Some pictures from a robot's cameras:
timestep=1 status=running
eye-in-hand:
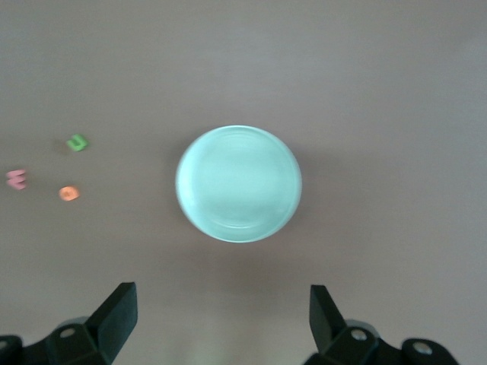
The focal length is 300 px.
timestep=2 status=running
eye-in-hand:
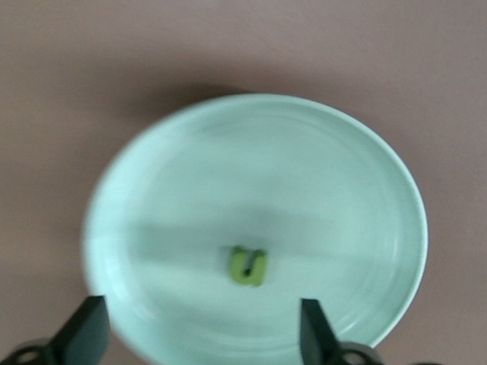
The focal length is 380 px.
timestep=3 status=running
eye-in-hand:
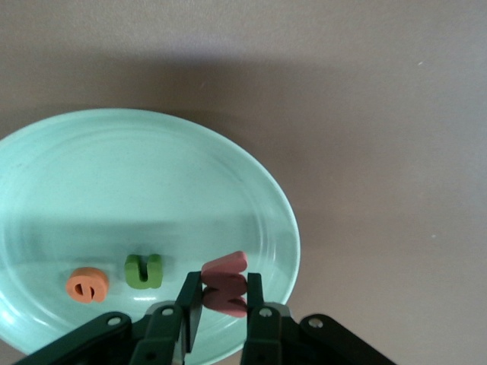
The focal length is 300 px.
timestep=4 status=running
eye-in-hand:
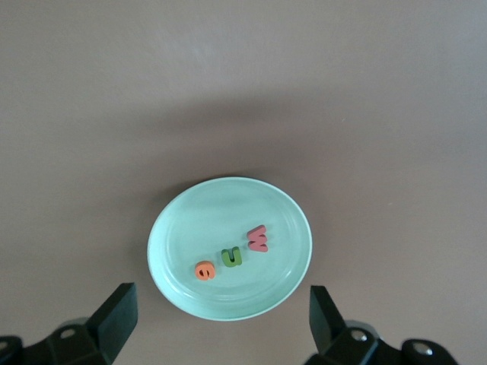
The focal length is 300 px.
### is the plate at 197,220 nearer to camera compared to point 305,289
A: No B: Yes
B

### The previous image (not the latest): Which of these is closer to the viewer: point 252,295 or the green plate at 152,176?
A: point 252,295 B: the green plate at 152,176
A

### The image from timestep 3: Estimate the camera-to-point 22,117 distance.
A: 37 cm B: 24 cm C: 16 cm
C

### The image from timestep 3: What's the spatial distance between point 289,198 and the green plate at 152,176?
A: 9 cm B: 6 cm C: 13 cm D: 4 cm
A

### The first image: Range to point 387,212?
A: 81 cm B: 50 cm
B

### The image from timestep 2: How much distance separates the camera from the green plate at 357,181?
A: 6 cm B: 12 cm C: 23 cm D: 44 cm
C

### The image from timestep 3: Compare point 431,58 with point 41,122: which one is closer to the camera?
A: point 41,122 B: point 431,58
A

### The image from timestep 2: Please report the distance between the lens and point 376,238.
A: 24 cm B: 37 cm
A

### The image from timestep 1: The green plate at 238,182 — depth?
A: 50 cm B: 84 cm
A

